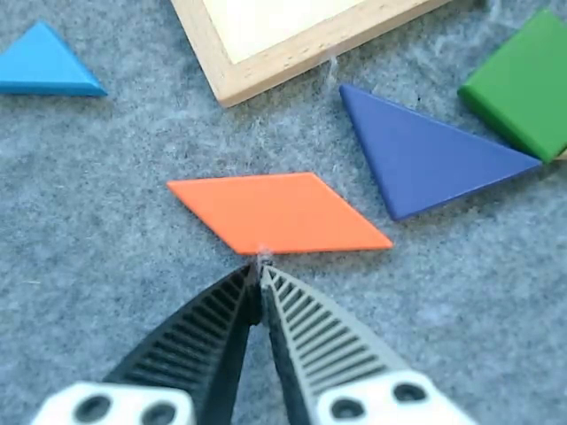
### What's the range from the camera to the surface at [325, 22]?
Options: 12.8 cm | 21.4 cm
12.8 cm

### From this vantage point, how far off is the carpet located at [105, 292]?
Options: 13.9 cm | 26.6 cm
13.9 cm

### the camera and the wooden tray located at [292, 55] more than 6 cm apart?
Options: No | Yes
Yes

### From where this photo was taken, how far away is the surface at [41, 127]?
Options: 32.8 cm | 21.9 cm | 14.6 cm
14.6 cm

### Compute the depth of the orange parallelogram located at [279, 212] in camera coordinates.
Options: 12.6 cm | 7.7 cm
12.6 cm

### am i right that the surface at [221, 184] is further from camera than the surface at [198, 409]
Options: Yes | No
Yes

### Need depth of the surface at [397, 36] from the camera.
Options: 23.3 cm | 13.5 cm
13.5 cm

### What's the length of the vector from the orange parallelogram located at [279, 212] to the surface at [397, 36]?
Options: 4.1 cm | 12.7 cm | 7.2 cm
7.2 cm

